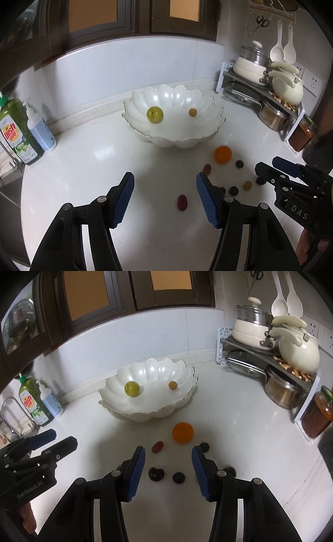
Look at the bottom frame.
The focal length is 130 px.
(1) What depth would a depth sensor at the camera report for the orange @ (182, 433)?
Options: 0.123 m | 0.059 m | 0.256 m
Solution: 0.256 m
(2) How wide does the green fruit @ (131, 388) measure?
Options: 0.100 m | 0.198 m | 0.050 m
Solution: 0.050 m
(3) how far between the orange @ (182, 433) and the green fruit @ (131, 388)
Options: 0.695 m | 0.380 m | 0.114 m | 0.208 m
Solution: 0.208 m
